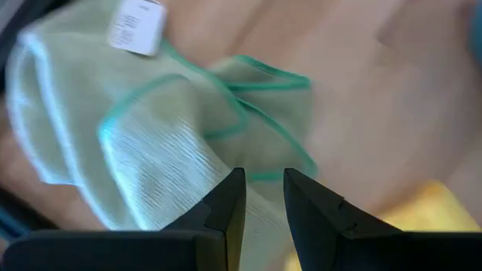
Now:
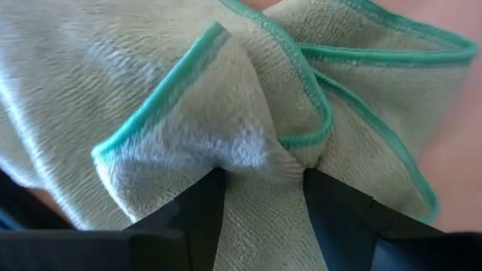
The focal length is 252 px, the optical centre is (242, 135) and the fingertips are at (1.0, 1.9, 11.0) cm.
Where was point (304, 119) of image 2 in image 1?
[231, 121]
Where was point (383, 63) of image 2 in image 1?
[267, 90]
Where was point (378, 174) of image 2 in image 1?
[279, 150]
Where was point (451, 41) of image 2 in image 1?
[296, 78]
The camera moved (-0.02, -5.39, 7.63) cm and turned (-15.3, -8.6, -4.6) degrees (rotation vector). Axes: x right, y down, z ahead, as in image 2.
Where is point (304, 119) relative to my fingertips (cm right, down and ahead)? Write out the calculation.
In image 1: (231, 121)
Lens distortion: small
With the camera's turn undone = (231, 121) rotated by (15.3, 8.6, 4.6) degrees = (274, 51)
Parallax in y = 51 - 119 = -68 px
Pixels from centre = 51 - 135 = -84 px
Depth = (focal length * move down - pixels from centre * move ahead) / parallax = (252 * (-5.39) - (-84) * 7.63) / (-68) = (-1358.28 - (-640.92)) / (-68) = -717.36 / (-68) = 10.5 cm
Right of the camera = (x - centre x) * depth / focal length = (304 - 242) * 10.5 / 252 = 2.6 cm
Down from the camera = (y - centre y) * depth / focal length = (119 - 135) * 10.5 / 252 = -0.7 cm
From the fingertips = (right, down, depth) - fingertips = (2.6, -0.7, 10.5) - (1.0, 1.9, 11.0) = (1.6, -2.6, -0.5) cm
Would closing now pinch that exact spot? no
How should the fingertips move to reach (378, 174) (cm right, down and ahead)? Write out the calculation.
In image 1: (279, 150)
Lens distortion: small
With the camera's turn undone = (279, 150) rotated by (15.3, 8.6, 4.6) degrees = (321, 86)
Parallax in y = 86 - 174 = -88 px
Pixels from centre = 86 - 135 = -49 px
Depth = (focal length * move down - pixels from centre * move ahead) / parallax = (252 * (-5.39) - (-49) * 7.63) / (-88) = (-1358.28 - (-373.87)) / (-88) = -984.41 / (-88) = 11.2 cm
Right of the camera = (x - centre x) * depth / focal length = (378 - 242) * 11.2 / 252 = 6.0 cm
Down from the camera = (y - centre y) * depth / focal length = (174 - 135) * 11.2 / 252 = 1.7 cm
From the fingertips = (right, down, depth) - fingertips = (6.0, 1.7, 11.2) - (1.0, 1.9, 11.0) = (5.0, -0.2, 0.2) cm
Would closing now pinch that exact spot? no
